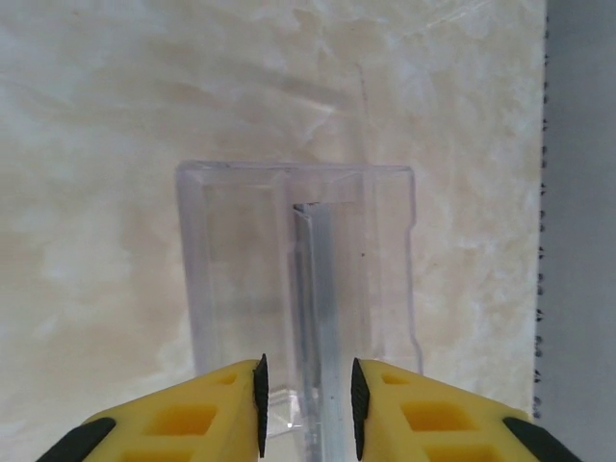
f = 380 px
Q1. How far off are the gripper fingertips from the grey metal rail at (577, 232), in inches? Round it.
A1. Approx. 13 in.

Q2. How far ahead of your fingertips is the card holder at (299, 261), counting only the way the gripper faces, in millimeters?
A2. Approx. 94 mm.

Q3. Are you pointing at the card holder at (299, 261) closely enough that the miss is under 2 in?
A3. Yes.

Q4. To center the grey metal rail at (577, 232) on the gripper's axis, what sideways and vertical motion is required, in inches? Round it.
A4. Right: 9 in, down: 3 in.

